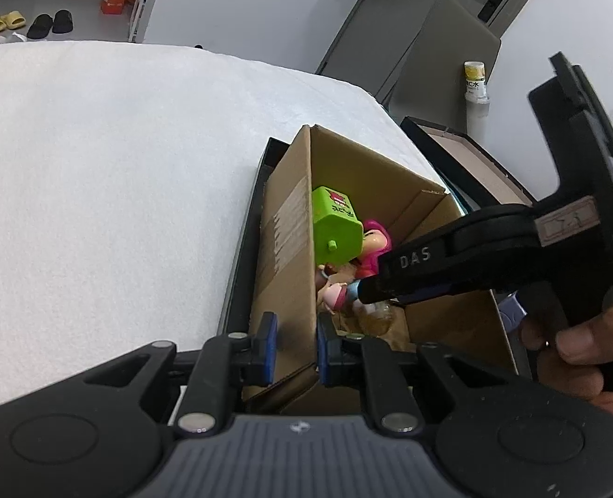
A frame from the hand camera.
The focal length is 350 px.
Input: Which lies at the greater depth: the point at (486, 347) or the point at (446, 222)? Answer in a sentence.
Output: The point at (446, 222) is further away.
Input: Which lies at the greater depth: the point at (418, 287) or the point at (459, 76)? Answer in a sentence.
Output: The point at (459, 76) is further away.
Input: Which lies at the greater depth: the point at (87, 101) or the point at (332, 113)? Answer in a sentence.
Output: The point at (332, 113) is further away.
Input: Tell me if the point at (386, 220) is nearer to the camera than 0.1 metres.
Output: no
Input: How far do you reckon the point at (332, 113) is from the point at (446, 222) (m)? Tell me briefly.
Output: Best guess: 0.333 metres.
